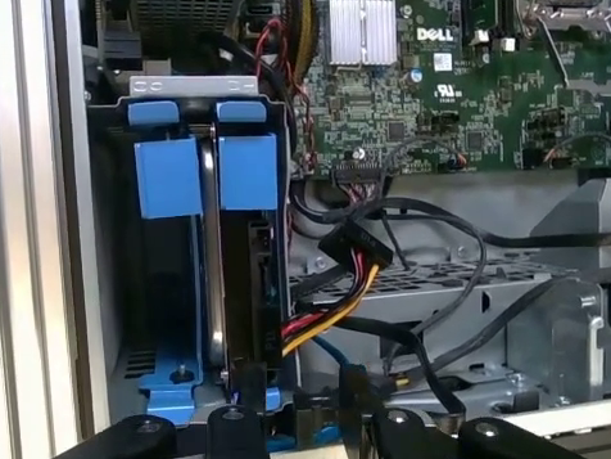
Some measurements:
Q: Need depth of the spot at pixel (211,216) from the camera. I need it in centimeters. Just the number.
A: 18.5
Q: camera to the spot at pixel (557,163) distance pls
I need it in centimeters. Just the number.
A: 37.9
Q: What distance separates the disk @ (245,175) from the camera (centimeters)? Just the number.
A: 18.1
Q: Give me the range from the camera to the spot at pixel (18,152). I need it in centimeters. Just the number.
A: 30.3
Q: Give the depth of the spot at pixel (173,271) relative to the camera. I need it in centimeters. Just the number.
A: 31.3
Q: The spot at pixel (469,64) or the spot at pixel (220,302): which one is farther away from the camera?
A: spot at pixel (469,64)
